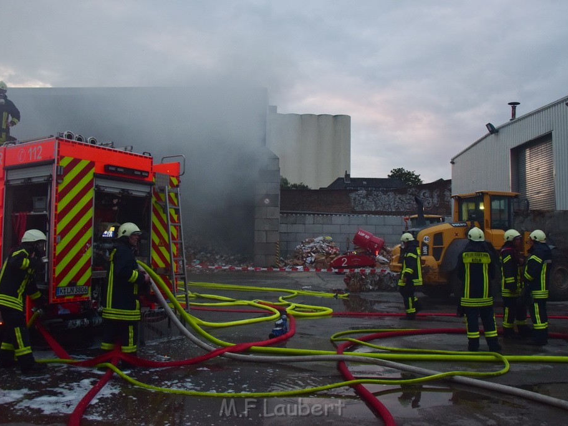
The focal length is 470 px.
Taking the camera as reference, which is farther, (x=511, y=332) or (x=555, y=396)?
(x=511, y=332)

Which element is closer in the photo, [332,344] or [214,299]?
[332,344]

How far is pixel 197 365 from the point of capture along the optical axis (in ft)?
15.4

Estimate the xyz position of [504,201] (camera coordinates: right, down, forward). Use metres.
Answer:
(4.56, -0.23, 9.75)

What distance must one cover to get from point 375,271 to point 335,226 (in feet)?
21.8

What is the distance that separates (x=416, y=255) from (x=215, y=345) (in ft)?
12.3

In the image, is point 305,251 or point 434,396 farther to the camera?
point 305,251

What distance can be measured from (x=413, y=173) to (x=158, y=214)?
4198 centimetres

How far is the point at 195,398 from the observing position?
3737mm

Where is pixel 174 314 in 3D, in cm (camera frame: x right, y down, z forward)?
(-119, 110, 512)

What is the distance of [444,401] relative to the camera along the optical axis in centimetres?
374

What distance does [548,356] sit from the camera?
483 cm

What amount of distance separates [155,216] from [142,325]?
4.48ft

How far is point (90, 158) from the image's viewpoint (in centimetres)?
507

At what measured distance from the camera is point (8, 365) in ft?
14.8

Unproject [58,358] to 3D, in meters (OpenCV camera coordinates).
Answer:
(-2.21, 1.43, 4.61)

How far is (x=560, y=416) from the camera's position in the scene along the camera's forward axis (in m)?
3.43

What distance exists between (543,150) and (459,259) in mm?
9863

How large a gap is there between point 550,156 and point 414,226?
4.52 meters

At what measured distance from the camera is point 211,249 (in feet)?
60.3

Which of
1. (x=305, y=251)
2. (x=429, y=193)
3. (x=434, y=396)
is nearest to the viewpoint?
(x=434, y=396)

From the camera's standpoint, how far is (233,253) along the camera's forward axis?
18366 millimetres

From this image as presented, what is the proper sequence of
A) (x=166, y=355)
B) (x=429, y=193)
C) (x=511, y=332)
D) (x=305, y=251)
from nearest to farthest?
(x=166, y=355), (x=511, y=332), (x=305, y=251), (x=429, y=193)
